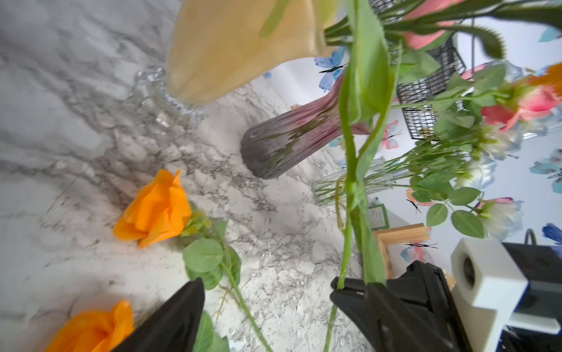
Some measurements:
Along the tool's pointing axis, how far past the tip is the purple vase at column 279, row 142? I need it in centimetres.
Answer:
25.4 cm from the fingertips.
